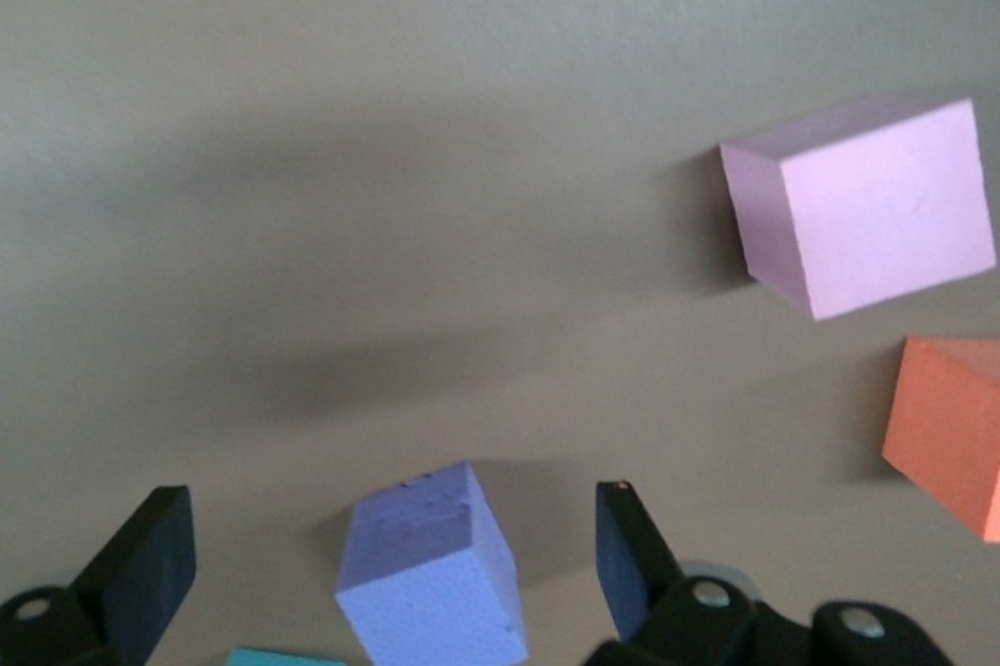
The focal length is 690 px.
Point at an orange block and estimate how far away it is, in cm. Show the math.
Pixel: (956, 436)
Endpoints: (944, 338), (944, 507)
Apparent span = 507 − 338 = 169 px
Real span ≈ 6.9 cm
Distance = focal length × real span ÷ apparent span = 690 × 6.9 ÷ 169 = 28.2 cm
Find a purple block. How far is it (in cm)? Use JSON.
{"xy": [432, 567], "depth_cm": 26.5}
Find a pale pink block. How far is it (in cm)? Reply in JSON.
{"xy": [864, 203], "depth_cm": 23.0}
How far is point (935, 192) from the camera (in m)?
0.23
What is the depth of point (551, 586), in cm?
33.5
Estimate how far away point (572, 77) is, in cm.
27.6
